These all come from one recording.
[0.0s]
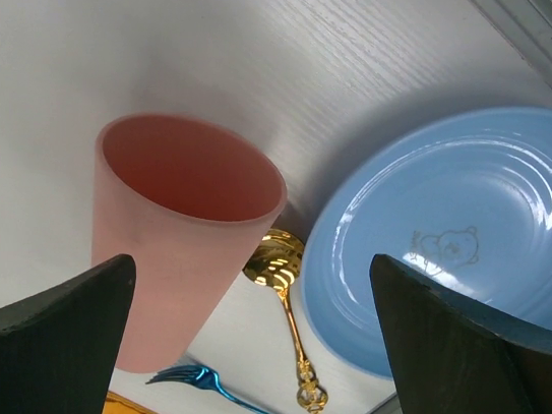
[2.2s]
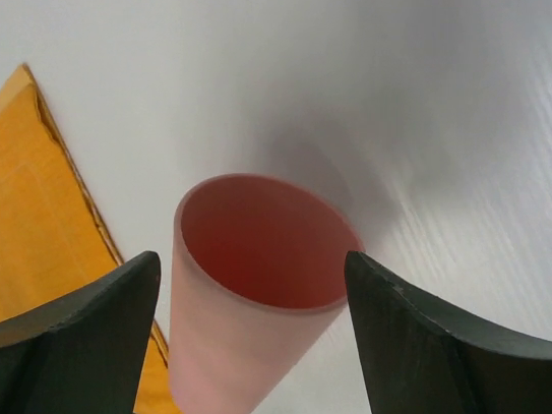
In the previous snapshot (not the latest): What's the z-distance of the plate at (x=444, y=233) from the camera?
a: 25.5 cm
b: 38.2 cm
a
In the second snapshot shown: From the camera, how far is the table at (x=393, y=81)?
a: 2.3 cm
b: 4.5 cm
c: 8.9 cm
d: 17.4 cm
d
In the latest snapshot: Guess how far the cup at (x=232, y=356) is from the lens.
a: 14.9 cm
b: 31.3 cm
a
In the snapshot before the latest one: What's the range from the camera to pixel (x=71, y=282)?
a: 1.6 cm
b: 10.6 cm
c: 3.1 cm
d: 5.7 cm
b
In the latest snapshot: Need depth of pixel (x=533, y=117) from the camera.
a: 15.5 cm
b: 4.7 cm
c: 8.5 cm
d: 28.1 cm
a
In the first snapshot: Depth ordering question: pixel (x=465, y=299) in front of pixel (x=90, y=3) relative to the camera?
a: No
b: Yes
b
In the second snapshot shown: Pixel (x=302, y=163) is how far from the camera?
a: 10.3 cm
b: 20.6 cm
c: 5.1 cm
b
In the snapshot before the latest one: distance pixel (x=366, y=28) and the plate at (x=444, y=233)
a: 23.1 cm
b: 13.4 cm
b
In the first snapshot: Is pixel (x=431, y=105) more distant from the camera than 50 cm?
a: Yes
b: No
b
